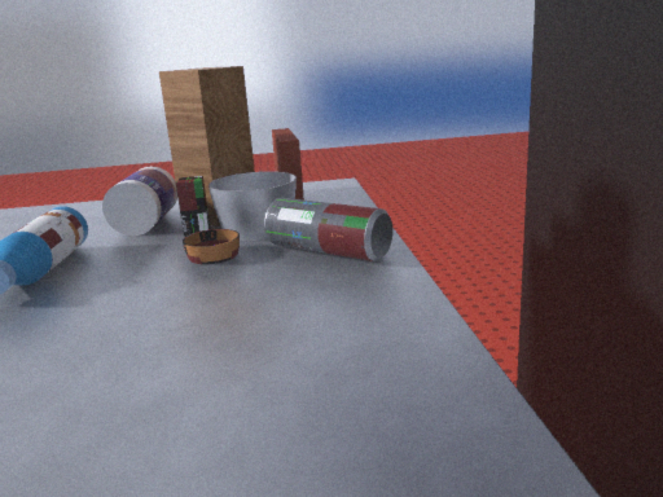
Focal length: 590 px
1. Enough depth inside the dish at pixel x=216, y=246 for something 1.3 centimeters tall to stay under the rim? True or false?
True.
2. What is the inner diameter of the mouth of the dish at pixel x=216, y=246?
5.7 centimeters.
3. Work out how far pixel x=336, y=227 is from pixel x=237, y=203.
13.6 centimeters.
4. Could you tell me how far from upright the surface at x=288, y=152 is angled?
0 degrees.
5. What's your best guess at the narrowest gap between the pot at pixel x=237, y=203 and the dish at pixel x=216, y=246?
1.7 centimeters.
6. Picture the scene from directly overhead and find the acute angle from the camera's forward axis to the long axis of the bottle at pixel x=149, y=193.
2 degrees.
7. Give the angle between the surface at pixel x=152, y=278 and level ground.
0 degrees.
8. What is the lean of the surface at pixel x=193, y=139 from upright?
0 degrees.
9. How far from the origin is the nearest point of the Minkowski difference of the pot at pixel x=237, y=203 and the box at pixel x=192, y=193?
0.6 centimeters.
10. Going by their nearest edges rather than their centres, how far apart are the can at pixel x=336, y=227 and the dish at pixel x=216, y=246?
2.8 centimeters.
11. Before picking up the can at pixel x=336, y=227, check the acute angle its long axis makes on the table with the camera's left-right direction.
34 degrees.
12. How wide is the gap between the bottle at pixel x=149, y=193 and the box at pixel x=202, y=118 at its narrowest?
0.7 centimeters.
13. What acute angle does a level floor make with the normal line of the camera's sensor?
19 degrees.
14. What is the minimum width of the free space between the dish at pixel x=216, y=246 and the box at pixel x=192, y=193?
3.7 centimeters.
